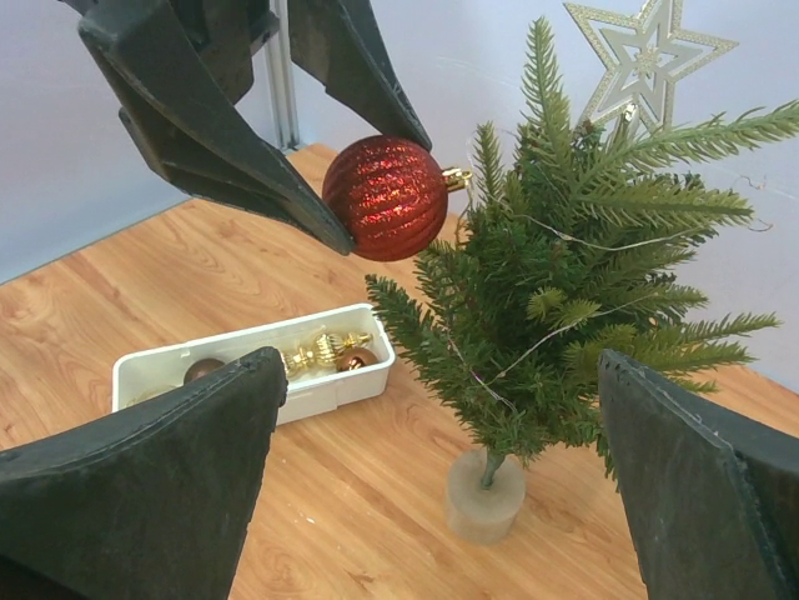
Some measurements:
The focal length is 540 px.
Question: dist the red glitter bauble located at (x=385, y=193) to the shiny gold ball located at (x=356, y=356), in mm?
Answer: Straight line: 393 mm.

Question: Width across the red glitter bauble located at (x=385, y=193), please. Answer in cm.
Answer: Around 4.9 cm, I'd say.

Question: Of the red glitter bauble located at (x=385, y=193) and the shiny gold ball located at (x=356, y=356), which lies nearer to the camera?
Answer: The red glitter bauble is closer to the camera.

